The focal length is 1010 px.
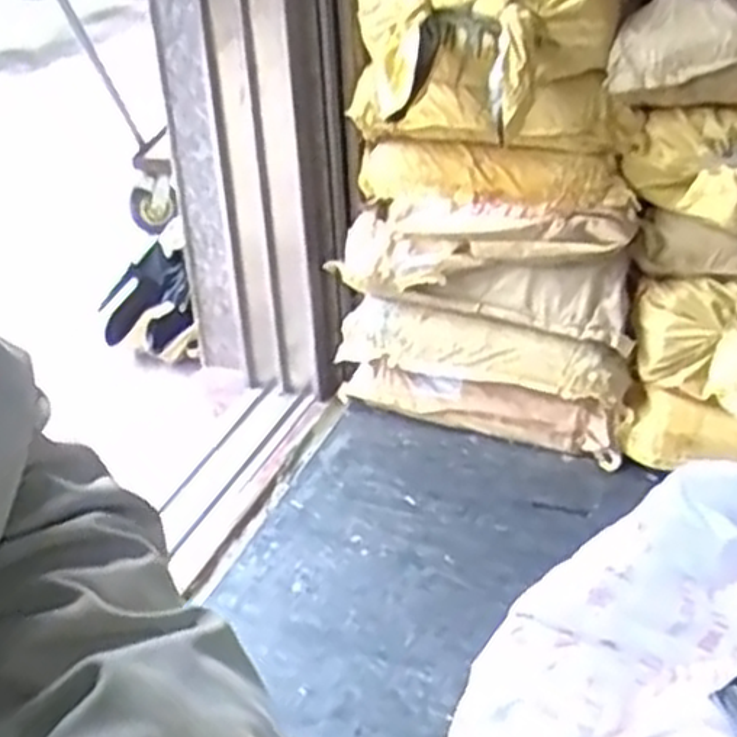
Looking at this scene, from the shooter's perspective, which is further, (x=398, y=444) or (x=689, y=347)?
(x=398, y=444)

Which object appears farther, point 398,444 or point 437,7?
point 398,444

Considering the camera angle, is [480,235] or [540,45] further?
[480,235]

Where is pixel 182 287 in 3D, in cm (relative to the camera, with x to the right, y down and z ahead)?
(-41.3, -17.8, 221.7)

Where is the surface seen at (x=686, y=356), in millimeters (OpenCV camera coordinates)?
(475, -19, 1519)

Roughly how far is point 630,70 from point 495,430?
2.085 feet

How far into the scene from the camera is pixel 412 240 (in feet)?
5.298

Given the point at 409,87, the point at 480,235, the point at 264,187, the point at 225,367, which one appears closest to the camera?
the point at 409,87

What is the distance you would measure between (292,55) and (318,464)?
0.677 metres

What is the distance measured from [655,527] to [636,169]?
1.024 meters

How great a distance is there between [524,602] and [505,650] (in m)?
0.035

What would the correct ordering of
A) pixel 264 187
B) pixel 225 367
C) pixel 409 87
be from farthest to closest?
pixel 225 367
pixel 264 187
pixel 409 87

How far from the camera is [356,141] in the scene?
1655 mm

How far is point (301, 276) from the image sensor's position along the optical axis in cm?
180.9

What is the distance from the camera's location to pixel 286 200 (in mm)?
1738

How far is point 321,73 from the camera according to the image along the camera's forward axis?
1598 mm

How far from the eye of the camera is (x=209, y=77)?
169.9 centimetres

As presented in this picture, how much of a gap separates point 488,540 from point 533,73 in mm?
682

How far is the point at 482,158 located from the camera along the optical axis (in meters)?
1.576

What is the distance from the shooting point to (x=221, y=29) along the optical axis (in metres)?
1.629

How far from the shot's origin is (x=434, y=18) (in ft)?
4.846

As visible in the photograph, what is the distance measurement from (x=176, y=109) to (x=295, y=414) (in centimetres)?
59.0

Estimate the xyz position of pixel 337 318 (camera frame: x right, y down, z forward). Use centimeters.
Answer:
(-5.6, -9.0, 180.0)
